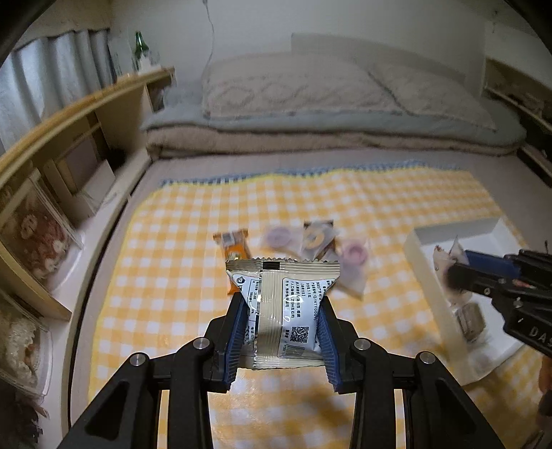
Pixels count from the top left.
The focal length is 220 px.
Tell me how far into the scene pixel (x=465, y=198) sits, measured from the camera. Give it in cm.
47.4 cm
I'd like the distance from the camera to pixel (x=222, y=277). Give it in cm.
37.1 cm
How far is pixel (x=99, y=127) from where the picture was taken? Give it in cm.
69.3 cm
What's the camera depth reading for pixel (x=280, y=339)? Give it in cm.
9.3 cm
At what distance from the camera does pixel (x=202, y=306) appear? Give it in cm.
33.0 cm
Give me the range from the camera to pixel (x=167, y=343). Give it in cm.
28.1 cm
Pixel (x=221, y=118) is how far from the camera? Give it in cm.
67.4 cm
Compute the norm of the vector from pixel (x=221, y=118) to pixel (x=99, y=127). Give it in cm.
56.2 cm
